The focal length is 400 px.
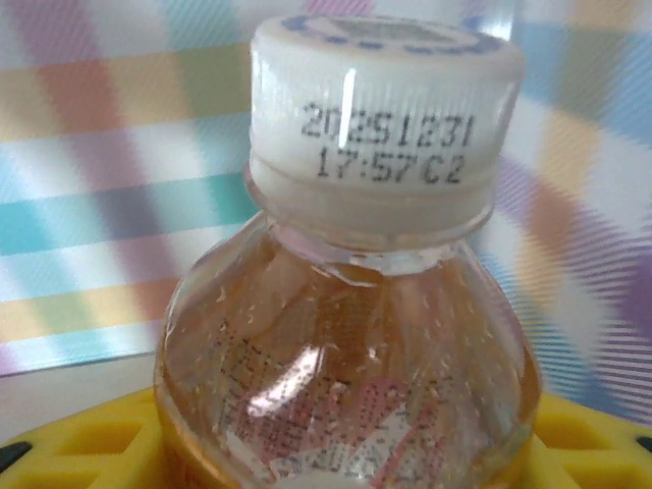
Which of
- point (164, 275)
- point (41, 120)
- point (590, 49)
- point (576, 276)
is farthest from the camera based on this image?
point (164, 275)

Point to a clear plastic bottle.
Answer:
[346, 336]

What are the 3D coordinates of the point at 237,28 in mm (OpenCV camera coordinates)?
(-106, -277, 505)

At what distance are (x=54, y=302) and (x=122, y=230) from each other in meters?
0.199

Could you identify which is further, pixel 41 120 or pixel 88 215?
pixel 88 215

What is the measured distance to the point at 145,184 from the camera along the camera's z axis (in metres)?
0.600

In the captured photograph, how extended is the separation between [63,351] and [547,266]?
83.7 cm

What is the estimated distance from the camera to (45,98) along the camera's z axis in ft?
1.704

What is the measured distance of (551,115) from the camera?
0.479 m

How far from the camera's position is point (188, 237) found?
658 millimetres

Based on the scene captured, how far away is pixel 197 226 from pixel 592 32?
1.862 feet

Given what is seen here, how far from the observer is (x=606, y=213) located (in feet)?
1.373

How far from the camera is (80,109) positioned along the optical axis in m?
0.533

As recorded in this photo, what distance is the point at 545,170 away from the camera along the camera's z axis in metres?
0.507

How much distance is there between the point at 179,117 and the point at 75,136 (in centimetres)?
14.6

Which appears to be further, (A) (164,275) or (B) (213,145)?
(A) (164,275)

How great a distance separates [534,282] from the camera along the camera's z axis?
568mm

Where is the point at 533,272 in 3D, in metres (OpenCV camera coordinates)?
(0.301, 0.038, 0.564)
